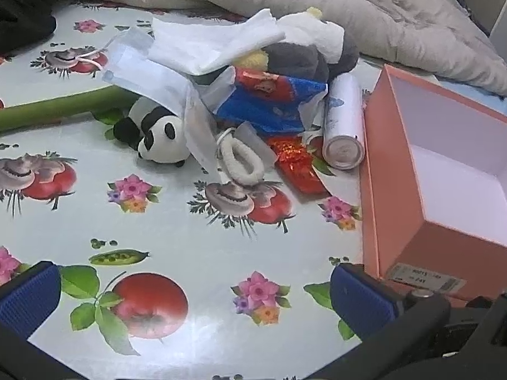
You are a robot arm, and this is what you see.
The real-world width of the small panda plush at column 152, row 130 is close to 0.06 m.
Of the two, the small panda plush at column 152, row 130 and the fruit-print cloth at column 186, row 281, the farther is the small panda plush.
